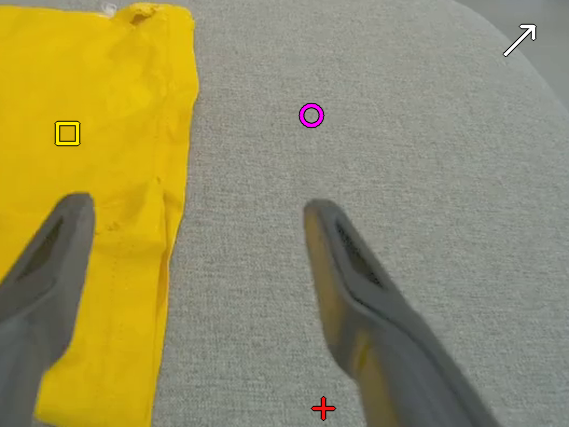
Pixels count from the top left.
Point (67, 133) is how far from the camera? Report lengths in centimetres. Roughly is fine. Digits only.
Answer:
24
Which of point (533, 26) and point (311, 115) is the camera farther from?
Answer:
point (533, 26)
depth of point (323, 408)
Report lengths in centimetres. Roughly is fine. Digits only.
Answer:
21
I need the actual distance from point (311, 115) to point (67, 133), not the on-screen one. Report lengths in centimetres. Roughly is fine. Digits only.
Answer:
13
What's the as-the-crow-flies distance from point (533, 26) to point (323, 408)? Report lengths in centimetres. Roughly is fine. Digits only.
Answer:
115
